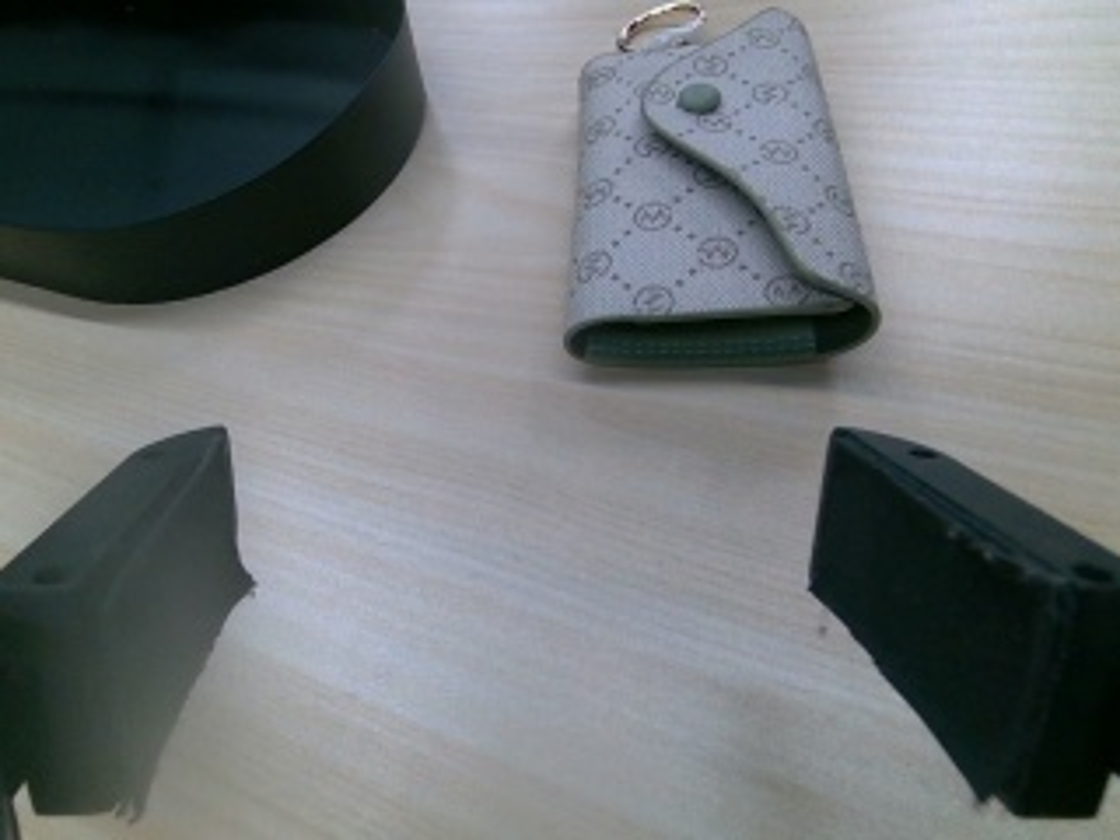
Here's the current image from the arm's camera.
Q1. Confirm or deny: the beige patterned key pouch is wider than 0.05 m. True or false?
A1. true

